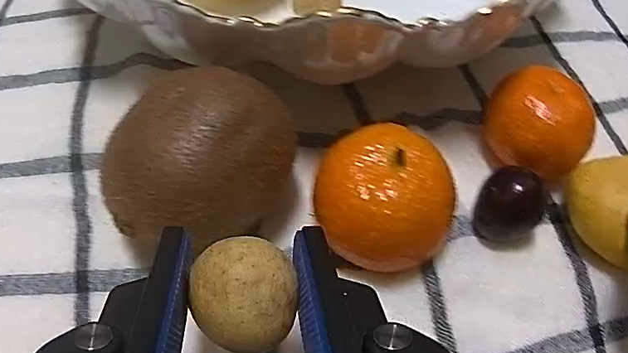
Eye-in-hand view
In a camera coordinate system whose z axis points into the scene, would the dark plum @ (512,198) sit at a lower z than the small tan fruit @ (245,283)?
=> no
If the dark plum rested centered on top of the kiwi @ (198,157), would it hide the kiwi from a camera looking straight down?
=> no
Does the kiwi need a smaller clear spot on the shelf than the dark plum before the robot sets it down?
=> no
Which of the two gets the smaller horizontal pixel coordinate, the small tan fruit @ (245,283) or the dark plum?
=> the small tan fruit
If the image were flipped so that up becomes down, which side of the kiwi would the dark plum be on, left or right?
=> right
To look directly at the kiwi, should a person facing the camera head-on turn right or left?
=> right
